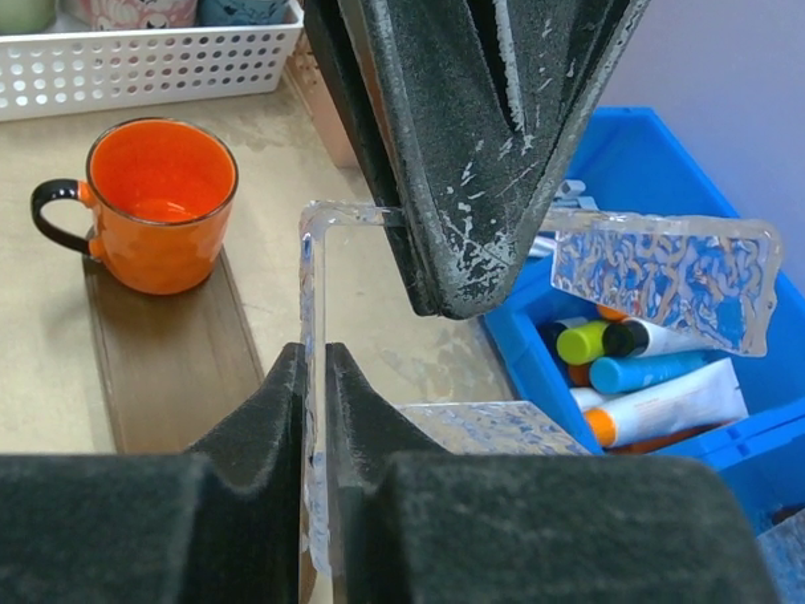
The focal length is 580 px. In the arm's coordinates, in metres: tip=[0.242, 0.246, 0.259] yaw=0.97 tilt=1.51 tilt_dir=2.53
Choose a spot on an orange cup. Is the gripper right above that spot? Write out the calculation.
Orange cup: at (155, 193)
Going straight down, the gripper lands at: (314, 353)
Offset right in the picture ≈ -0.069 m
Offset up in the picture ≈ 0.221 m
Picture right, in the arm's axes = (cos(yaw), sin(yaw)) = (cos(0.97), sin(0.97)) = (0.565, 0.825)
Picture up, in the arm's axes = (-sin(yaw), cos(yaw)) = (-0.825, 0.565)
Move = offset right * picture right + offset up * picture up = -0.069 * (0.565, 0.825) + 0.221 * (-0.825, 0.565) = (-0.221, 0.068) m
New position = tip + move = (0.242, 0.246) + (-0.221, 0.068) = (0.021, 0.314) m
Distance to move = sqrt((-0.221)^2 + 0.068^2) = 0.231 m
Lined up (within 0.02 m)? 0.231 >= 0.02, so no
